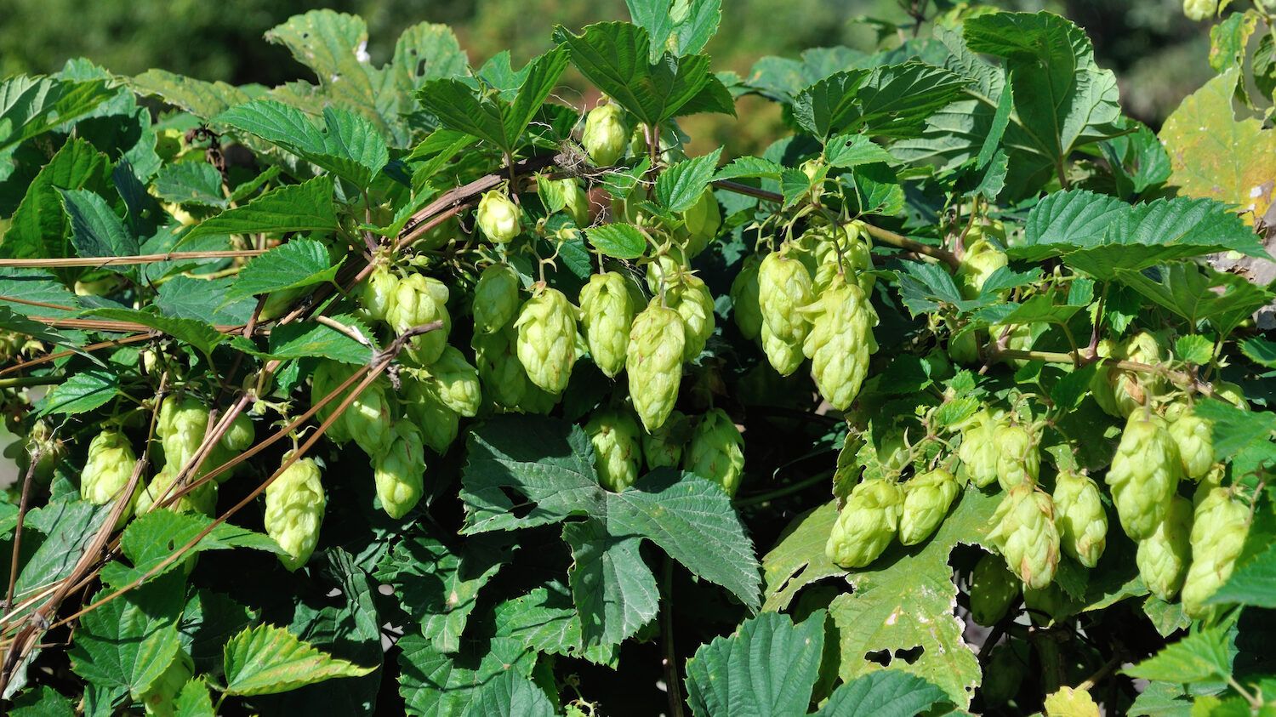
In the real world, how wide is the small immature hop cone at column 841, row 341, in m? Maybe 0.023 m.
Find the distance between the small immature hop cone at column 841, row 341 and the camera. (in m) 0.479 m.
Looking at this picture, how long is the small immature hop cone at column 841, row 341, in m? around 0.043 m
